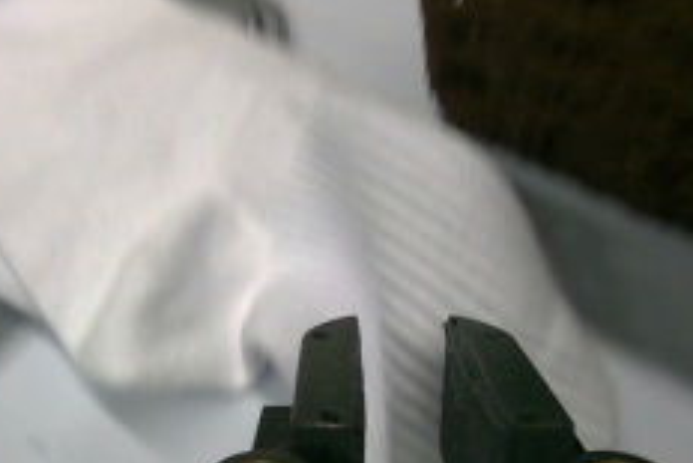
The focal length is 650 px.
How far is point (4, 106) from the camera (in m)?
0.17
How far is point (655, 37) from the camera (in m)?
0.11
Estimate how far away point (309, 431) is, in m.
0.07
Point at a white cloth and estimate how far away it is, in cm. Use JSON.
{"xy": [40, 132], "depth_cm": 16.8}
